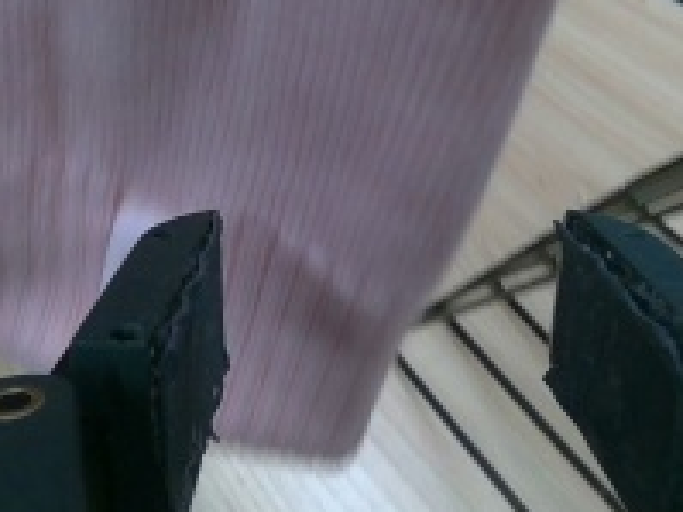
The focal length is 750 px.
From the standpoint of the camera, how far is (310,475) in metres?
0.315

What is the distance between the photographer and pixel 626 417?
8.3 cm

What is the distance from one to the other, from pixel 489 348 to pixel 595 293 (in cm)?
26.1

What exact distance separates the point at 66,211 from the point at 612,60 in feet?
1.294

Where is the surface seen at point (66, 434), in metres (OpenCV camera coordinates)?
(-0.023, 0.015, 0.062)

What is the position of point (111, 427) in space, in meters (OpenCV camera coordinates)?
(-0.022, 0.016, 0.072)

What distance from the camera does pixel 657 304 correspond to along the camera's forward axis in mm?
79

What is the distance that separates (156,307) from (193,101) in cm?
8.0

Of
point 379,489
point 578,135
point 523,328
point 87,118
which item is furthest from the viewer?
point 578,135

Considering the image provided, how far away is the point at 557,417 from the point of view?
327 millimetres

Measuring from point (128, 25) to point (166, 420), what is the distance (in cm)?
9.4

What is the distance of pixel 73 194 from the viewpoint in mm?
159

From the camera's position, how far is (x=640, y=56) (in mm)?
462

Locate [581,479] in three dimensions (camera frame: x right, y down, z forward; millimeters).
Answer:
(98, 91, 312)

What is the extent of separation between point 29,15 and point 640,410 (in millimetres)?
130

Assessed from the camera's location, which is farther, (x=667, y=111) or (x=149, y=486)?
(x=667, y=111)

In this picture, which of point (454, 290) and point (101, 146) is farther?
point (454, 290)

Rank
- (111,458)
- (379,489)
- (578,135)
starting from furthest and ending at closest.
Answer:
(578,135)
(379,489)
(111,458)

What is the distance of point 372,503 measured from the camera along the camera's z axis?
0.308 metres

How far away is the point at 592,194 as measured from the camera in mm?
400

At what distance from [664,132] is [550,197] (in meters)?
0.086

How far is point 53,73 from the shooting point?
0.492ft
